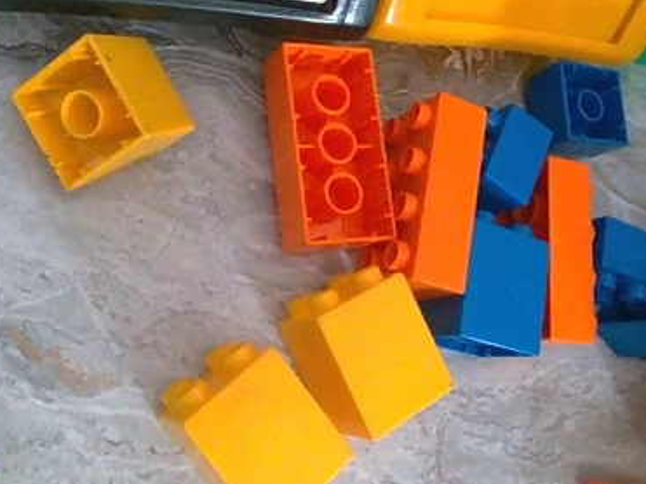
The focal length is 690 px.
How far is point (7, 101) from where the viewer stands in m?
0.195

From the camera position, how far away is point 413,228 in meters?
0.211

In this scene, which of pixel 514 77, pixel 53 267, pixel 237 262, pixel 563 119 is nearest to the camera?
pixel 53 267

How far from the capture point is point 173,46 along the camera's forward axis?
0.218 m

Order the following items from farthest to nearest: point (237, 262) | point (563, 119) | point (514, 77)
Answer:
point (514, 77) > point (563, 119) > point (237, 262)

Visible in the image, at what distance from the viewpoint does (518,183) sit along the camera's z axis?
228mm

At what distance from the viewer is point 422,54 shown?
10.23 inches

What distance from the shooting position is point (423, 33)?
22.1cm

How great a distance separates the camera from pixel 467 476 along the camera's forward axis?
0.239 metres

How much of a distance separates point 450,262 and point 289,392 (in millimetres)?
65

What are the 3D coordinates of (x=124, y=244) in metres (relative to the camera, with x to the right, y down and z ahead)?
(-0.059, 0.001, 0.202)

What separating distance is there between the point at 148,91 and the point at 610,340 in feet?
0.651

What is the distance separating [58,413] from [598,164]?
23.0cm

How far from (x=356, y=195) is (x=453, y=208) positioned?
0.031m

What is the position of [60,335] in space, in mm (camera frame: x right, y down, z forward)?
(-74, 26, 191)

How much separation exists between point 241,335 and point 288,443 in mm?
43

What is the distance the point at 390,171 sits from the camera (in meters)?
0.231

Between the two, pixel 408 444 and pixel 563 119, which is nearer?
pixel 408 444

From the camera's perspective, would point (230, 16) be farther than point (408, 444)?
No

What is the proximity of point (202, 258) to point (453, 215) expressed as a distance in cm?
7.9

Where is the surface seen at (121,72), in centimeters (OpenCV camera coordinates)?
(-5.4, -4.5, 18.0)

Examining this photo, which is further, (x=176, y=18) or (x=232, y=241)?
(x=232, y=241)

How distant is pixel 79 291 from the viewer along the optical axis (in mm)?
195
